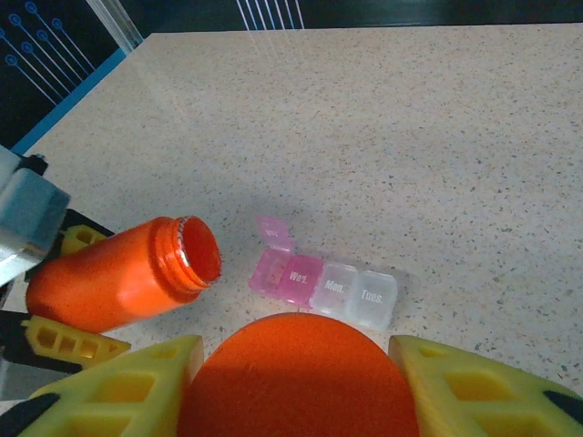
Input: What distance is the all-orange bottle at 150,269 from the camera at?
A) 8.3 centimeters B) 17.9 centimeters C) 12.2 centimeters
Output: B
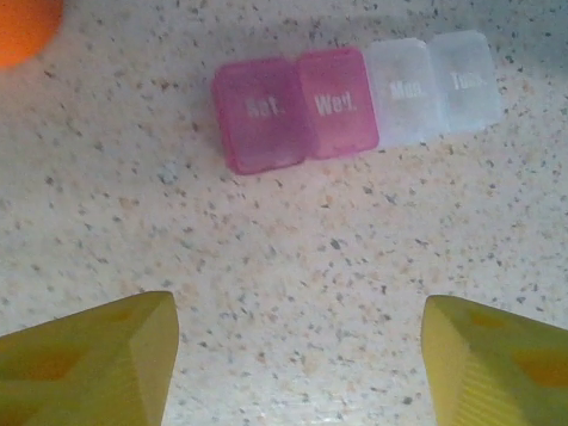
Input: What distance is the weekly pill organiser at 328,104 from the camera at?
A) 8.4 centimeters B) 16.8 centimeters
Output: B
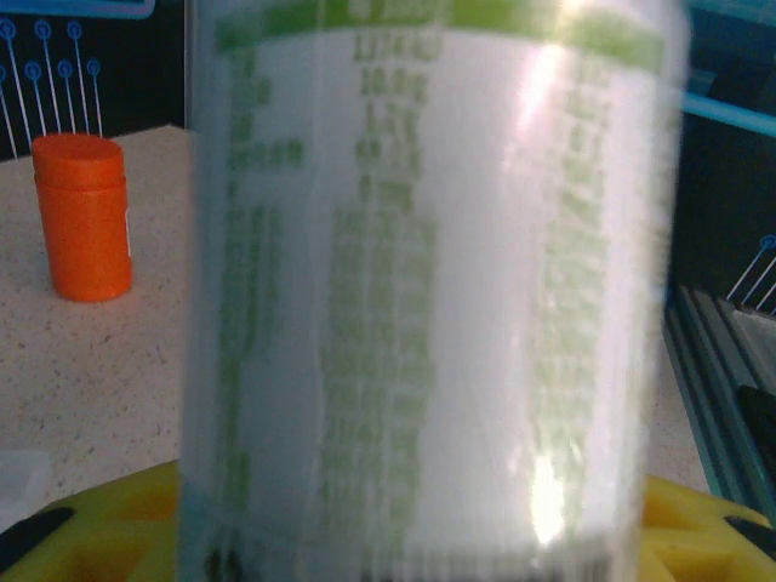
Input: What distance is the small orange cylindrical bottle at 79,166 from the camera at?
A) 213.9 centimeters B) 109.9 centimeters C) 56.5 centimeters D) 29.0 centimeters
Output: D
